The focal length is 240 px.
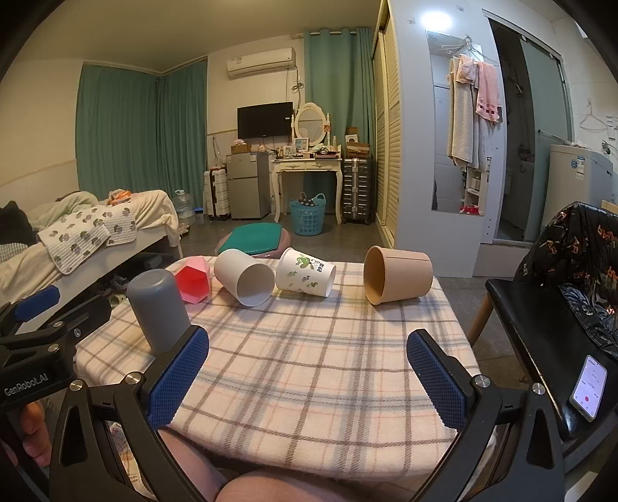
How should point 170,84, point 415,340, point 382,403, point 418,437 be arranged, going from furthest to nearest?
1. point 170,84
2. point 382,403
3. point 418,437
4. point 415,340

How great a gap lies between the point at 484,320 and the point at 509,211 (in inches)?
98.34

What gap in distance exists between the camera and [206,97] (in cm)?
262.1

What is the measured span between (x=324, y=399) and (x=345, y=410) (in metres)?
0.024

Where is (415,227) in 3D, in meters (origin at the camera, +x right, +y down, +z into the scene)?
(0.645, -0.196, 1.346)

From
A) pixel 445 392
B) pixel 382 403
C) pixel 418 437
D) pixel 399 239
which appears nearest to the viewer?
pixel 445 392

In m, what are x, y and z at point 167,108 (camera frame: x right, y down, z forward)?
(-2.256, -2.403, 2.724)

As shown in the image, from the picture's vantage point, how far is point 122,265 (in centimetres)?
144.5

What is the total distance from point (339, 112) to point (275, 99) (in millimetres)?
824

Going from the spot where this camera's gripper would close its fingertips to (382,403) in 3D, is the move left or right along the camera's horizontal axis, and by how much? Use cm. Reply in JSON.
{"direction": "right", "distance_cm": 7.2}

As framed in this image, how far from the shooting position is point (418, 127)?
1095 mm

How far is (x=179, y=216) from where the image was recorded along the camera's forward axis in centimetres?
262.3

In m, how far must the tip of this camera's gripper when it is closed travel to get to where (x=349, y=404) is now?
0.136

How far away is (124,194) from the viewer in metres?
1.331

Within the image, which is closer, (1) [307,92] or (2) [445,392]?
(2) [445,392]

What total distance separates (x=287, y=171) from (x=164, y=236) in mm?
1438

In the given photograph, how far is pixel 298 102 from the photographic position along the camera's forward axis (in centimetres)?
247.0

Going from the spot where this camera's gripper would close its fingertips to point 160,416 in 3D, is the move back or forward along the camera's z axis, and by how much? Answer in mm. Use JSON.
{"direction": "back", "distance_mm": 72}

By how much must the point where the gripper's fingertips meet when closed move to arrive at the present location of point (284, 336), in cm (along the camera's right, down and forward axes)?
(-3.4, 6.5, 17.5)

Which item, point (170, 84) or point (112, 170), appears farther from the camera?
point (170, 84)

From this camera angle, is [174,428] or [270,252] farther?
[270,252]

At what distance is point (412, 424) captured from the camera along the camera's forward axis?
0.558 ft

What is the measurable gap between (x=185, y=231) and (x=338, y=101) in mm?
2327

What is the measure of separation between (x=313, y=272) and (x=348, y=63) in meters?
2.991

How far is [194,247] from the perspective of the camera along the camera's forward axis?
80.74 inches

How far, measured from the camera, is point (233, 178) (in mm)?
2637

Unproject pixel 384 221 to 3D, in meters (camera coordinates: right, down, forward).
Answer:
(0.697, -0.356, 2.104)
